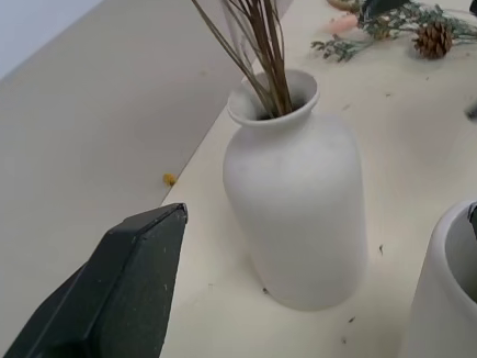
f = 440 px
- Am I right that the cone is wider than 2.5 cm? Return a boolean.
- true
